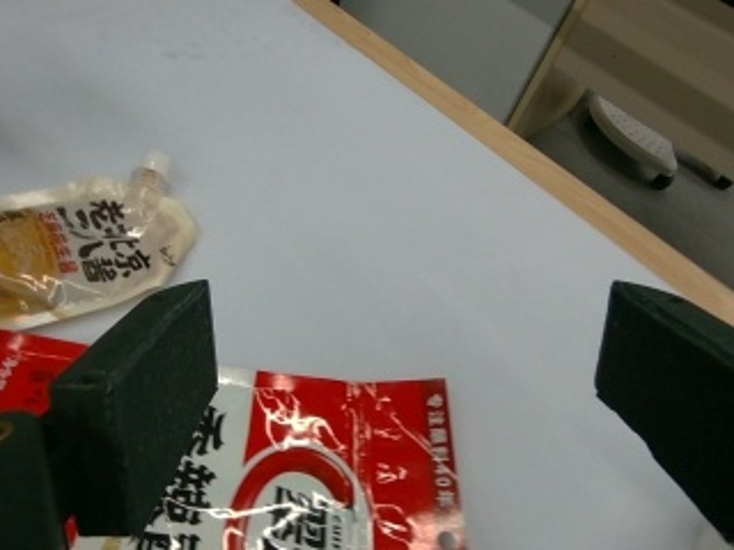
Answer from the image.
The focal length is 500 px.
Input: Tell me how far into the scene the red bag at <326, 470> sits, measured from the camera. (in millimeters) A rough figure will do. Digits only.
Output: 235
Input: I'm trying to figure out if pixel <10, 60> or pixel <292, 60> is closer to the camera. Which?
Output: pixel <10, 60>
Input: farther from camera: pixel <611, 147> than pixel <684, 525>? Write 1 for yes and 0 for no.
Output: 1
Input: what is distance of pixel <595, 434> to the camera
(in millimeters) A rough figure will do. Digits only.
Output: 293
Input: What's the camera's distance to pixel <237, 246>, in millimeters? A rough figure will do. Digits only.
Output: 311
